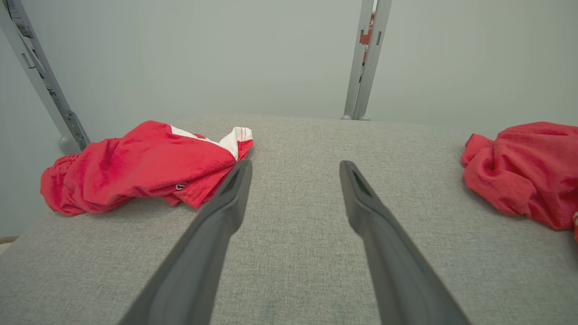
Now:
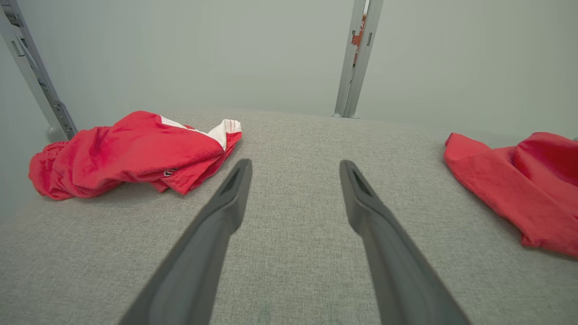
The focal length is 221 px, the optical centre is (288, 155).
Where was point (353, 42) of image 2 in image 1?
[362, 41]
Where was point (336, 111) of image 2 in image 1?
[345, 112]
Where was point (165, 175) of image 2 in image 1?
[177, 188]
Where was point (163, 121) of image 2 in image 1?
[173, 131]
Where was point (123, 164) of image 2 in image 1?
[134, 178]
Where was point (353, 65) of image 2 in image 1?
[362, 64]
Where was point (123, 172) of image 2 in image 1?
[134, 188]
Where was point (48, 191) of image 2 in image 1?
[60, 207]
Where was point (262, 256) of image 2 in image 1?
[280, 274]
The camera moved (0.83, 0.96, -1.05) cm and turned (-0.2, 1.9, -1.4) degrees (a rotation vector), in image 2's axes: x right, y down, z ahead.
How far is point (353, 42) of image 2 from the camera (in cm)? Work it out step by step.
In image 1: (362, 41)
Lens distortion: small
Without the rotation = (362, 41) rotated by (0.2, -1.9, 1.4) degrees = (357, 43)
Shift in x = 357 - 353 = 4 px, too small to triangulate
Estimated depth ≈ 65.3 cm
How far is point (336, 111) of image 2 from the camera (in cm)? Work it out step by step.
In image 1: (345, 112)
Lens distortion: small
Without the rotation = (345, 112) rotated by (0.2, -1.9, 1.4) degrees = (338, 113)
Shift in x = 338 - 336 = 2 px, too small to triangulate
Estimated depth ≈ 77.5 cm
